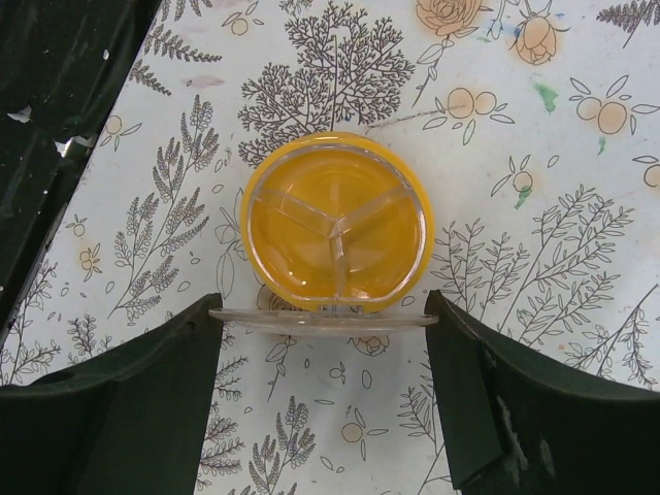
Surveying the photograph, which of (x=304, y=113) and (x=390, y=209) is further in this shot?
(x=304, y=113)

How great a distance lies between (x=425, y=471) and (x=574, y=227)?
124 mm

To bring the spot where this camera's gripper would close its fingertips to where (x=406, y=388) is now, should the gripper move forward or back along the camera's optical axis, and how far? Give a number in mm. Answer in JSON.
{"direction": "forward", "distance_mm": 29}

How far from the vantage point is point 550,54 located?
16.5 cm

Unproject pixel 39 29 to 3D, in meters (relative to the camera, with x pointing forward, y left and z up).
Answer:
(0.190, 0.138, 0.105)

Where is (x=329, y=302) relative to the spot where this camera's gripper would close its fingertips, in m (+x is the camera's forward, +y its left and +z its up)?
(0.006, -0.001, 0.000)

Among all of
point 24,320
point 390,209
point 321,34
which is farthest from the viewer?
point 24,320

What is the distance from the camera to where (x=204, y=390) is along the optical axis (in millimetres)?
120

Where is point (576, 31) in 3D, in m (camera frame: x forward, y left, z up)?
(0.163, -0.100, 0.090)

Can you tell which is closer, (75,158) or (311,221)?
(311,221)

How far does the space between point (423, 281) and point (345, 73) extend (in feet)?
0.312

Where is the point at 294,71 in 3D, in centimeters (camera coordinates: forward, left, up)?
(17.6, 1.6, 7.9)

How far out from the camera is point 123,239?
7.40 inches

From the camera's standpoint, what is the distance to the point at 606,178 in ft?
0.540

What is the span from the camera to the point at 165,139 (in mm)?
183

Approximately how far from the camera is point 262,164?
5.90 inches

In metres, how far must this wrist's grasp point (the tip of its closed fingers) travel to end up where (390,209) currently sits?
0.042

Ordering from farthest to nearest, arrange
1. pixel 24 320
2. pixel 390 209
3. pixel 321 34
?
1. pixel 24 320
2. pixel 321 34
3. pixel 390 209

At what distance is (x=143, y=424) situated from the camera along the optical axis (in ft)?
0.266

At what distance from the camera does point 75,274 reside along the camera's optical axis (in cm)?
19.1

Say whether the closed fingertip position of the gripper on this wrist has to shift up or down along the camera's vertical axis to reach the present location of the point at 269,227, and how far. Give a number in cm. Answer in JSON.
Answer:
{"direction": "up", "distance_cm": 2.9}

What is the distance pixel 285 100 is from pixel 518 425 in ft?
0.499

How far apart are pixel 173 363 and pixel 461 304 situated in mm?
121

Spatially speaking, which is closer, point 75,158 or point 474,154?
point 474,154

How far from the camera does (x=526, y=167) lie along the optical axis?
16.8cm

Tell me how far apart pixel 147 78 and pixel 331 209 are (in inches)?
4.24

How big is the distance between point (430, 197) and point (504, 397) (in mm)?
106
